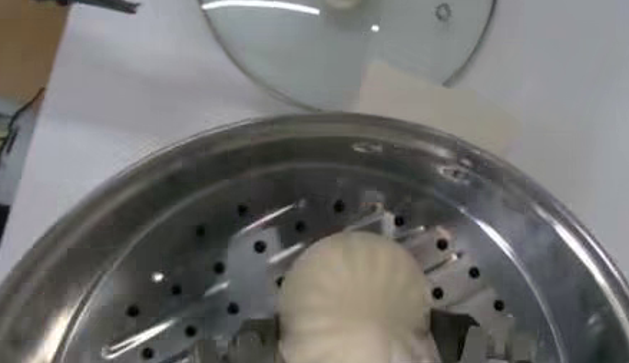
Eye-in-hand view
| point (162,257) depth value | 25.3 cm |
| depth at the baozi located at (353,290) | 22.9 cm |
| range to point (118,213) | 23.4 cm |
| distant one of point (142,53), point (318,332) | point (142,53) |
| distance from camera to point (3,46) | 123.0 cm |
| far object point (429,312) vs point (506,102) | point (506,102) |
